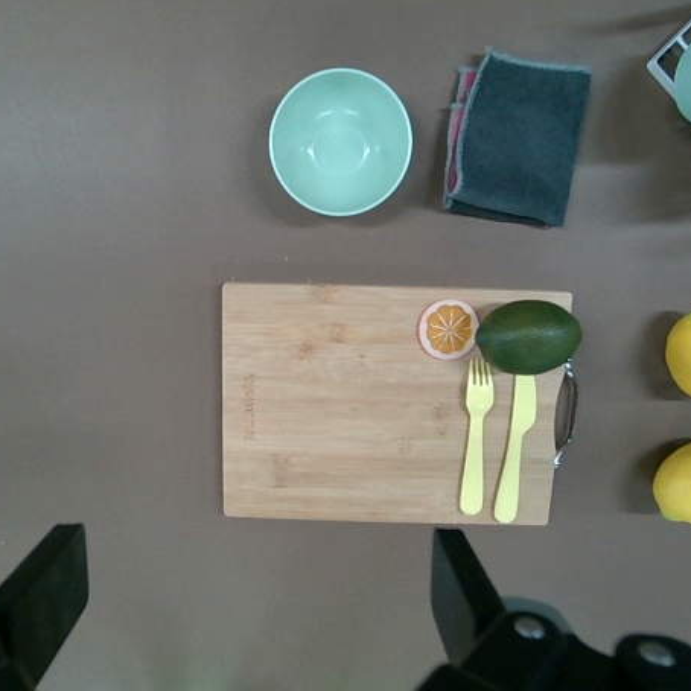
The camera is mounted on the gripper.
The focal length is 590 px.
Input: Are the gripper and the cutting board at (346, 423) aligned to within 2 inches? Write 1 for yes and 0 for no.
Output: 0
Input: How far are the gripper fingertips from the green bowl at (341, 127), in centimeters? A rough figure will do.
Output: Looks like 44 centimeters.
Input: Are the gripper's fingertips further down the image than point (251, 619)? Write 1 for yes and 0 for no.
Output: 0.
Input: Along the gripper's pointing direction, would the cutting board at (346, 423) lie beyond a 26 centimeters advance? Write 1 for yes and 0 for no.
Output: 1
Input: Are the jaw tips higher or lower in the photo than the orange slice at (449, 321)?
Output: The jaw tips are lower in the photo.
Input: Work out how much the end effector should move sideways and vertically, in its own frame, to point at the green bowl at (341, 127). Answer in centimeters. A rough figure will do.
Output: The in-plane displacement from the gripper axis to the green bowl at (341, 127) amounts to 5 centimeters to the right and 20 centimeters up.
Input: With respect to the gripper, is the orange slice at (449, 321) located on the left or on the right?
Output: Right, I think.
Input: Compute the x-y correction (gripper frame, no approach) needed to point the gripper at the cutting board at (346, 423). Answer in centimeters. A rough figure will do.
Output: Move the gripper 6 centimeters to the right and 8 centimeters down.
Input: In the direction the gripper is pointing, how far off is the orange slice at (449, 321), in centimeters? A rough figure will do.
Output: Roughly 39 centimeters ahead of the tips.
